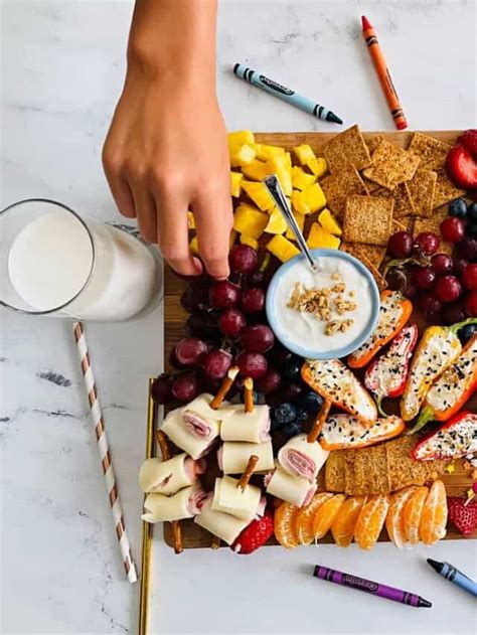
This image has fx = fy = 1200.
Input: Find the distance between the pretzel stick at <174, 522> and the camera.
Output: roughly 85.1 cm
Input: Camera distance of the blue crayon at <285, 94>?
Output: roughly 91.9 cm
Input: the purple crayon at <370, 587> further than 39 cm from cam
Reply YES or NO.
Output: YES
Input: i need the depth for the orange crayon at <383, 73>
Output: roughly 91.8 cm
Input: Where along the depth axis is the striped paper straw at <104, 451>, counting from the camera?
Output: roughly 89.5 cm
